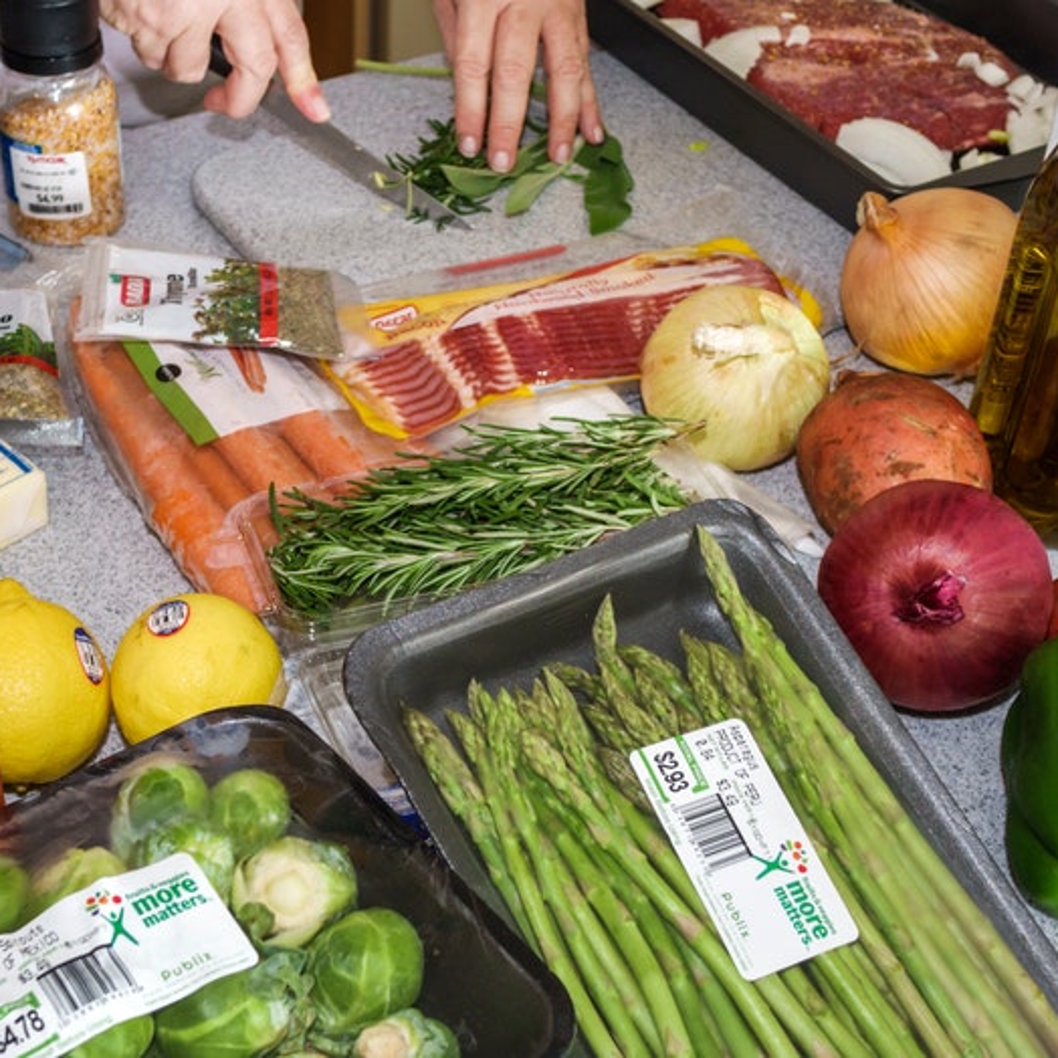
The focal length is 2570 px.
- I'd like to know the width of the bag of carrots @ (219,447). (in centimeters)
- Something like 12.7 cm.
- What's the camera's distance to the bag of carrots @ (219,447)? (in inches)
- Approximately 45.0 in.
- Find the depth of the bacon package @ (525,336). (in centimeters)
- Estimated at 120.7 cm.
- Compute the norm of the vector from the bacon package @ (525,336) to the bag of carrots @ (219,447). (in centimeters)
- roughly 16.2 cm
